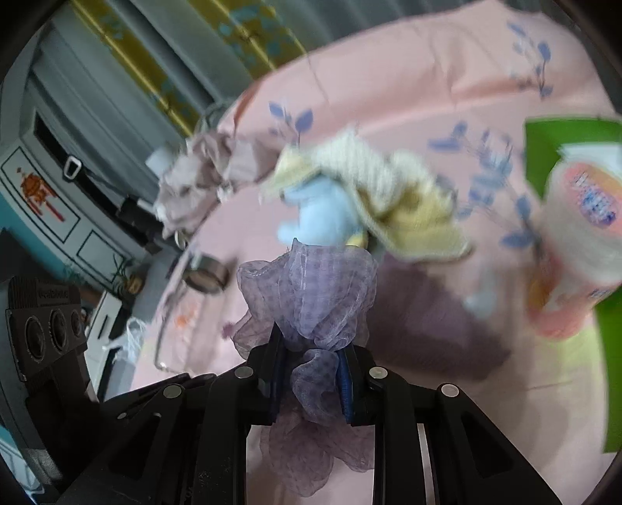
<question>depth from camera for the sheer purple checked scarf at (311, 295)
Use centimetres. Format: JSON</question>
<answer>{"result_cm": 9.8}</answer>
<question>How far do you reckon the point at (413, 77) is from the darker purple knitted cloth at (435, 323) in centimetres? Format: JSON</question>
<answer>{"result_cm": 44.3}</answer>
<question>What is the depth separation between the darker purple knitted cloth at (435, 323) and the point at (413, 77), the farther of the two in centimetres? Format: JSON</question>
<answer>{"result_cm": 16.6}</answer>
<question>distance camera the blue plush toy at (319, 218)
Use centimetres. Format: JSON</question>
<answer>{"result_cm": 19.1}</answer>
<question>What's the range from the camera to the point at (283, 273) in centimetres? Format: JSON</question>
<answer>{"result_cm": 10.5}</answer>
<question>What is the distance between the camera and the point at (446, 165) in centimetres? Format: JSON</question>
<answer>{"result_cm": 24.0}</answer>
